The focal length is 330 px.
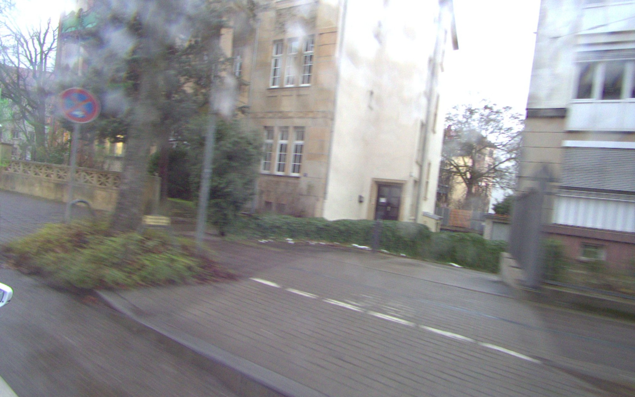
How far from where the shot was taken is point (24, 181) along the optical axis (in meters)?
14.1

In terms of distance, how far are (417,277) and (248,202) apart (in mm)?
4872

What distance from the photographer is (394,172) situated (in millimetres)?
18967

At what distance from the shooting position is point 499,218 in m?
24.5

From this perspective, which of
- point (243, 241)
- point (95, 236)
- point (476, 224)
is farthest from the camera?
point (476, 224)

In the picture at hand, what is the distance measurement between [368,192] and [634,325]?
49.0ft

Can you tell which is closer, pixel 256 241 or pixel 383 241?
pixel 256 241

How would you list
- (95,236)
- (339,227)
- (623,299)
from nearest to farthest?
(95,236) < (623,299) < (339,227)

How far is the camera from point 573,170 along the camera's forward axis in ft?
34.4

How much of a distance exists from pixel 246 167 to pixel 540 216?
6691 millimetres

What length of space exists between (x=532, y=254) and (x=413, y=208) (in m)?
15.0

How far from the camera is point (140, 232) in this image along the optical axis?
5042mm

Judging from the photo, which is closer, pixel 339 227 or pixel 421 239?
pixel 339 227

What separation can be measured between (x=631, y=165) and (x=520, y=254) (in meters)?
5.55

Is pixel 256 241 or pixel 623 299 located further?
pixel 256 241

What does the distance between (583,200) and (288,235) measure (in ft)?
30.6

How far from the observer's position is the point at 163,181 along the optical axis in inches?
456

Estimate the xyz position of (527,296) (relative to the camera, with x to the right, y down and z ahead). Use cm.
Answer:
(375, 154, 588)

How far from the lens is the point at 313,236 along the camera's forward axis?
10.7 meters

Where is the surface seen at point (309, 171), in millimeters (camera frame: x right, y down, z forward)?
(-452, -1535, 14719)

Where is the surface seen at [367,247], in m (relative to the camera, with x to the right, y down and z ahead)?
(1.79, 1.42, 11.97)

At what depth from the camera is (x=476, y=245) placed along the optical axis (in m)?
16.5

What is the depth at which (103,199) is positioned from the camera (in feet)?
37.9
